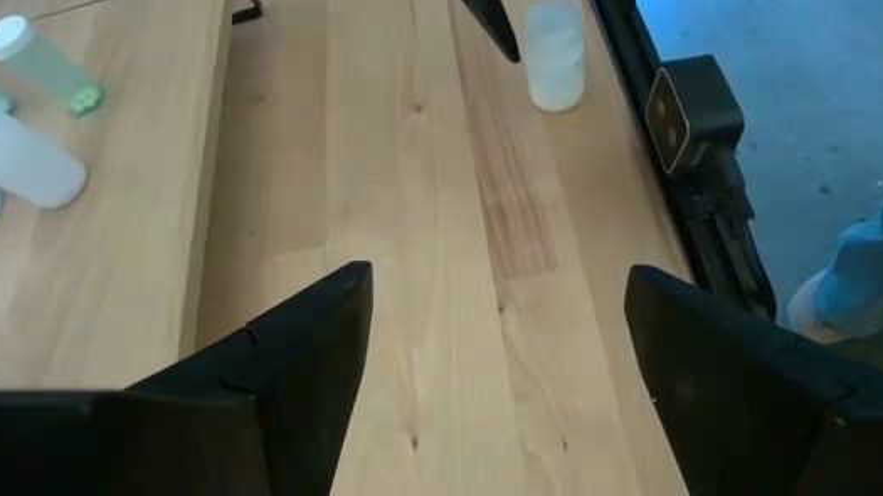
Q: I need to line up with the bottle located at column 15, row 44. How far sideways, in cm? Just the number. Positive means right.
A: -25.8
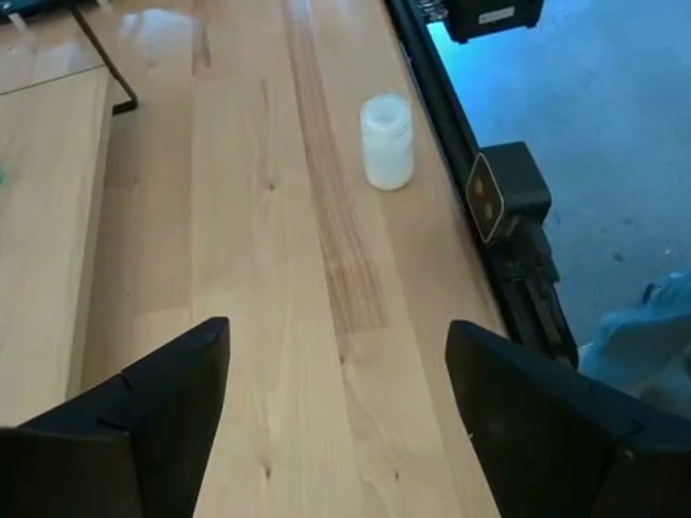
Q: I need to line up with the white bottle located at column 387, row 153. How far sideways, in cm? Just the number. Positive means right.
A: +4.6
